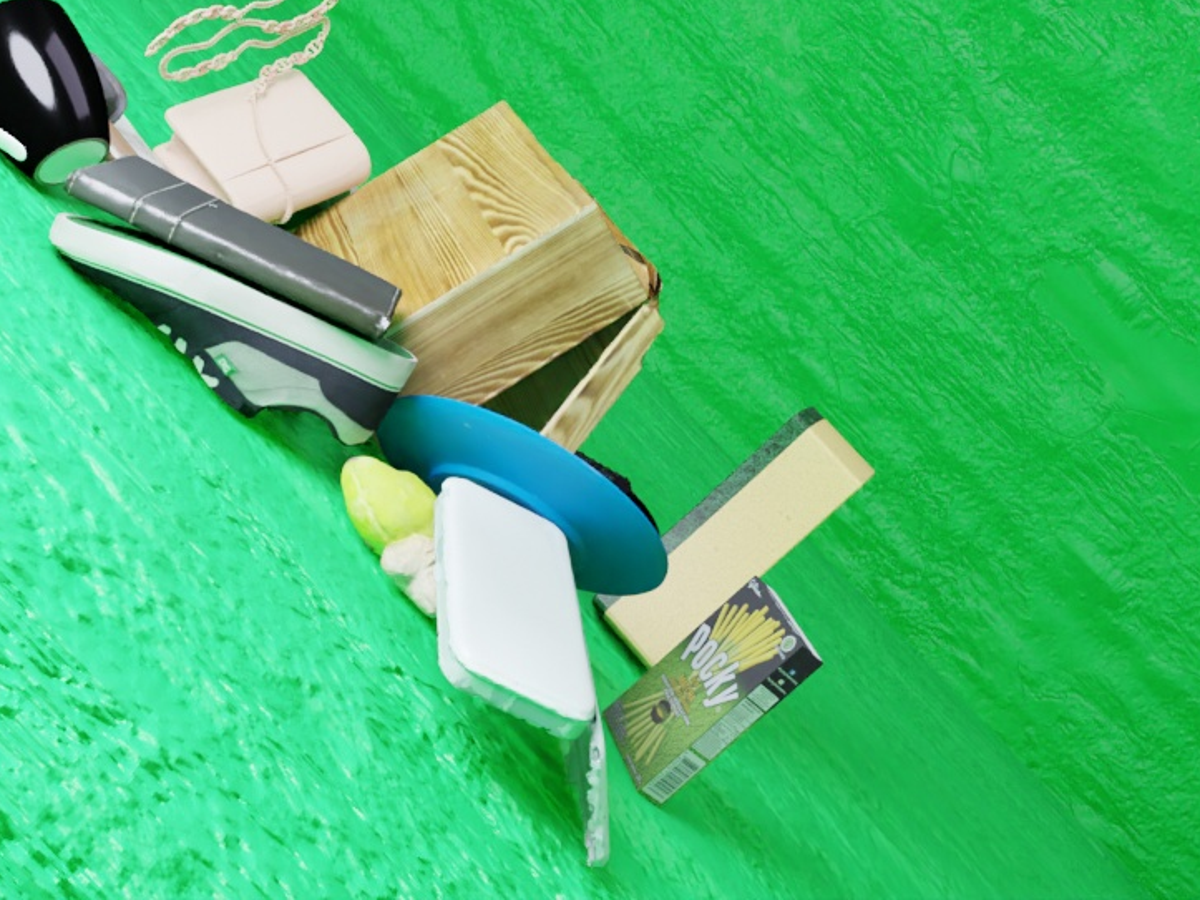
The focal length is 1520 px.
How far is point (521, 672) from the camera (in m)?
0.851
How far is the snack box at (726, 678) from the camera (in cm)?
103.7
